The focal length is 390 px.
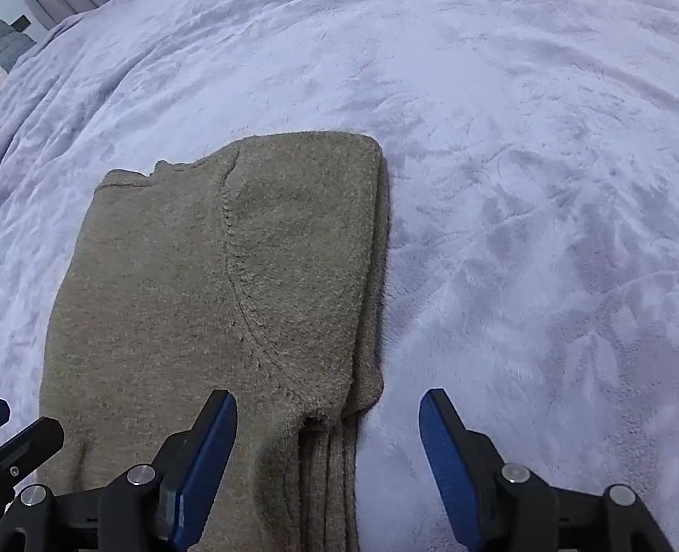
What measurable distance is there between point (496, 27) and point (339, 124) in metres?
0.195

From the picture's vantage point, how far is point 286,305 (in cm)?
17.5

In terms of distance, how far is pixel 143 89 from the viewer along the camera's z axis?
18.08 inches

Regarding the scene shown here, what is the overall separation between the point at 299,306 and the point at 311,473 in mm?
73

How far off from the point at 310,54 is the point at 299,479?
1.240 ft

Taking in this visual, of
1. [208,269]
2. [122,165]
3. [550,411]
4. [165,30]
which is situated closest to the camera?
[550,411]

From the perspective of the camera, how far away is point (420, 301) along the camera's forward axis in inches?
7.33

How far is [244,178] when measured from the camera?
221 mm

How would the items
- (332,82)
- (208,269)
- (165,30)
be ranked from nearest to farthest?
(208,269) < (332,82) < (165,30)

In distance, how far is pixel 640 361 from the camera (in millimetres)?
131

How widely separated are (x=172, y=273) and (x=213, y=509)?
124 millimetres

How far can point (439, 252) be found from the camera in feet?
0.641

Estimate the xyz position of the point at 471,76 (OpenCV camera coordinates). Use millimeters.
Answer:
(105, -160, 270)

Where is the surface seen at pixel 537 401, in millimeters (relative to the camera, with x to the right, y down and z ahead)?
(84, 51, 144)

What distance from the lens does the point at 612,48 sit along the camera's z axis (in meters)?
0.236

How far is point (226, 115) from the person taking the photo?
35.0 centimetres

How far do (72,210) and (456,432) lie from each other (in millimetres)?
478

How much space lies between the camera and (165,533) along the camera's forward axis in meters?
0.058

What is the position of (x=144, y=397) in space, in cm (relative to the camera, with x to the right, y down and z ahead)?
(-9.7, 6.0, 17.0)

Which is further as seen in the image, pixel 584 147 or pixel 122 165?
pixel 122 165

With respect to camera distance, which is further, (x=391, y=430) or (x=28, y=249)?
(x=28, y=249)

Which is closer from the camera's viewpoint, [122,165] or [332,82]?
[332,82]

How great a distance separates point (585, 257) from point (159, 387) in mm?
220
